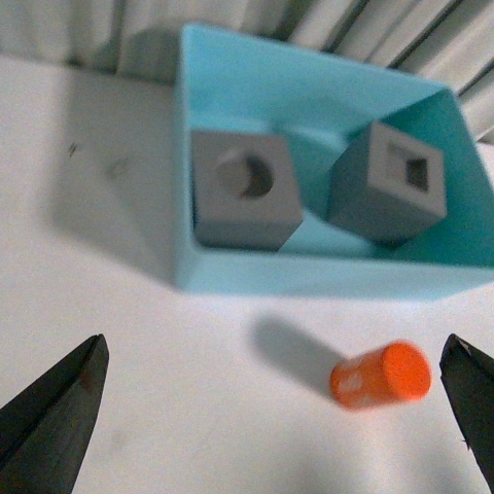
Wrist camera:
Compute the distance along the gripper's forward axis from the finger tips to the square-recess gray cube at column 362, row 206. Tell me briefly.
Approximately 30.2 cm.
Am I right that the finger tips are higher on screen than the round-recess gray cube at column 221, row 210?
No.
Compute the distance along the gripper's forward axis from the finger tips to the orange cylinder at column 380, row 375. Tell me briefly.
Approximately 14.4 cm.
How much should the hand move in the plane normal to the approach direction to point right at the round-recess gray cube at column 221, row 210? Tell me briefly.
Move the gripper 1.4 cm left and 6.3 cm down.
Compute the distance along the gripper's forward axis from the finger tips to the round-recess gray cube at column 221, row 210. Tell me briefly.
Approximately 21.9 cm.
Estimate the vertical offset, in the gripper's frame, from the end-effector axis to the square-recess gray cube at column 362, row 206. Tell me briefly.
Shift 9.6 cm down.
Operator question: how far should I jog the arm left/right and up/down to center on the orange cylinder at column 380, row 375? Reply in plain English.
Needs 10.6 cm right and 16.6 cm down to point at the orange cylinder at column 380, row 375.
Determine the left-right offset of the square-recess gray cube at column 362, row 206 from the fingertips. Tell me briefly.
I'd say 12.5 cm right.
